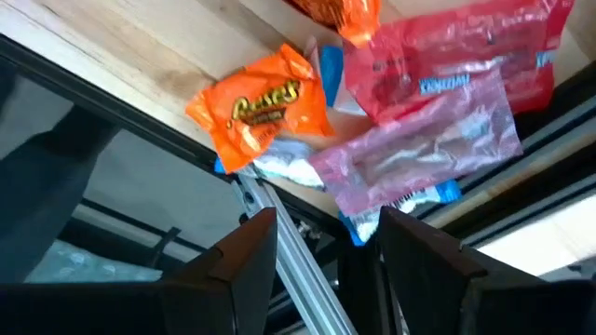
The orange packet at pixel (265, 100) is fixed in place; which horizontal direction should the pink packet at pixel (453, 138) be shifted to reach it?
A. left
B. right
A. left
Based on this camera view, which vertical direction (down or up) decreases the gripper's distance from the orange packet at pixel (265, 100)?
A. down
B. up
B. up
